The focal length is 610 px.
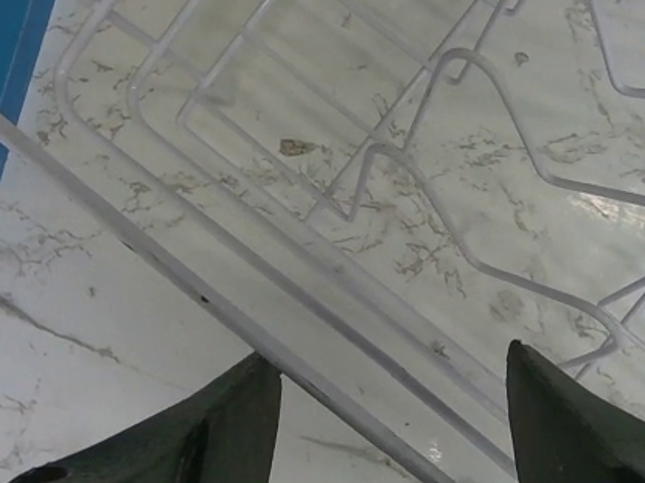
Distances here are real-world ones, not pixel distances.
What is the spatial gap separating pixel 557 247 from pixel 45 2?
0.236 m

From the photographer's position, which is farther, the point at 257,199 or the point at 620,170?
the point at 257,199

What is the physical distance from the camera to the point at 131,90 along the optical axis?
10.71 inches

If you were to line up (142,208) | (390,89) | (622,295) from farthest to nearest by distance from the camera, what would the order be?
(142,208) → (390,89) → (622,295)

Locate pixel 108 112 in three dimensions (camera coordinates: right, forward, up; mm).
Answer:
(-90, 275, 54)

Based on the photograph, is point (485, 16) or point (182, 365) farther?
point (182, 365)

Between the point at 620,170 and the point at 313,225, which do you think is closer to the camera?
the point at 620,170

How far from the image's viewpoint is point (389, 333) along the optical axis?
0.244m

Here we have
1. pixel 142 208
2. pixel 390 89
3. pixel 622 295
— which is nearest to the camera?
pixel 622 295

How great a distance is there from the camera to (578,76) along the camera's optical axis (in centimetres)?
22.8

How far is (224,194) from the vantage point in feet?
0.860

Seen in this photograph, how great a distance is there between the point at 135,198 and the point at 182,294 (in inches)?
1.80

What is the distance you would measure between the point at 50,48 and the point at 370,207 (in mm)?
156

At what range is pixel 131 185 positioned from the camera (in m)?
0.272

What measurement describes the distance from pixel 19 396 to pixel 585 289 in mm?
249

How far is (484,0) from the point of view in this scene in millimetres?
238

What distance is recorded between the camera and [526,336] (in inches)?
9.09

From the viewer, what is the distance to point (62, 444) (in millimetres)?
279

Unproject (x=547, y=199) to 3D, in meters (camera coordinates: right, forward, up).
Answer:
(0.088, 0.230, 0.017)

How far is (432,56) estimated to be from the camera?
0.242 m

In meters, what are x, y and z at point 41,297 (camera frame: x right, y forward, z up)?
(-0.122, 0.282, -0.025)

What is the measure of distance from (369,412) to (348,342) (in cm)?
3.0

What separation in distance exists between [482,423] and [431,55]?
0.148 meters
